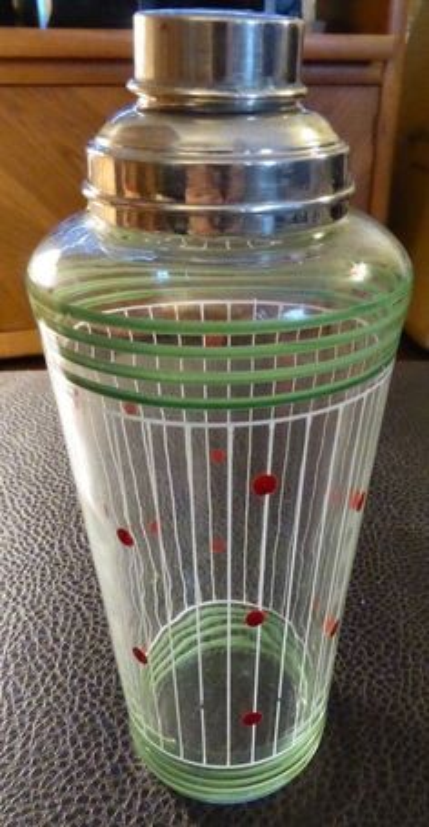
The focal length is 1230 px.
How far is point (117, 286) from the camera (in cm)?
34.9
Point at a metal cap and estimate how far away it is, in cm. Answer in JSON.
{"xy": [217, 133], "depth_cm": 31.8}
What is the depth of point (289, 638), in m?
0.409
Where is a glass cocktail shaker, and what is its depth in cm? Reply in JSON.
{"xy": [220, 395], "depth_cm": 33.3}
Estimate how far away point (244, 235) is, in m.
0.323
